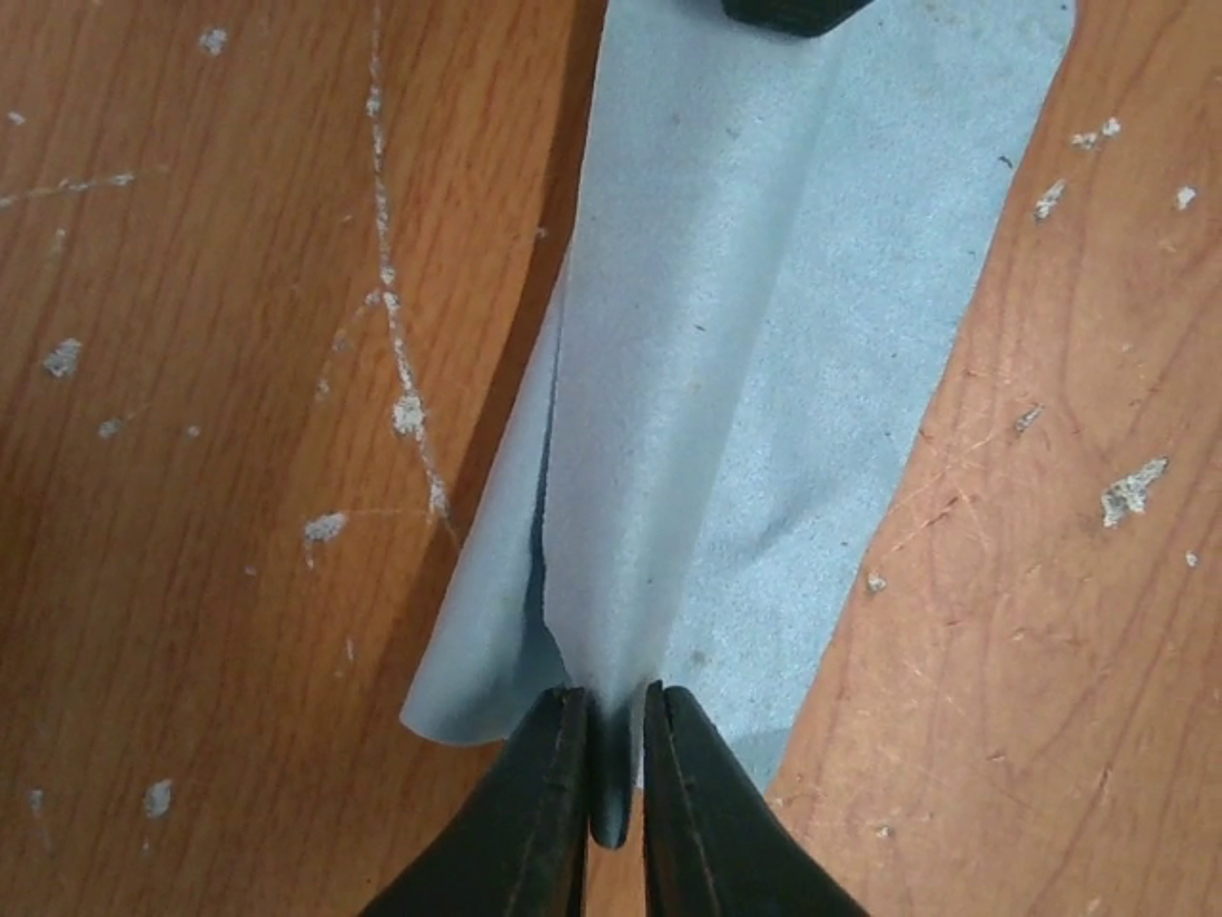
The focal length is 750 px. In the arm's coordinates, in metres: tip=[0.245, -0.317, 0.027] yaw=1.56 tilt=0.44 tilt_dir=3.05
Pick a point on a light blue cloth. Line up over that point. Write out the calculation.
Light blue cloth: pixel (791, 201)
Going straight down, the gripper lands at: (615, 734)
Error right in the picture ≈ 0.027 m
Error up in the picture ≈ 0.073 m
Picture right, in the arm's axes = (cos(yaw), sin(yaw)) = (cos(1.56), sin(1.56)) = (0.011, 1.000)
Picture up, in the arm's axes = (-sin(yaw), cos(yaw)) = (-1.000, 0.011)
Move = error right * picture right + error up * picture up = 0.027 * (0.011, 1.000) + 0.073 * (-1.000, 0.011) = (-0.073, 0.028) m
New position = tip + move = (0.245, -0.317) + (-0.073, 0.028) = (0.172, -0.289) m
Distance to move = sqrt((-0.073)^2 + 0.028^2) = 0.078 m
Lined up before the move (within 0.02 m)? 0.078 >= 0.02, so no
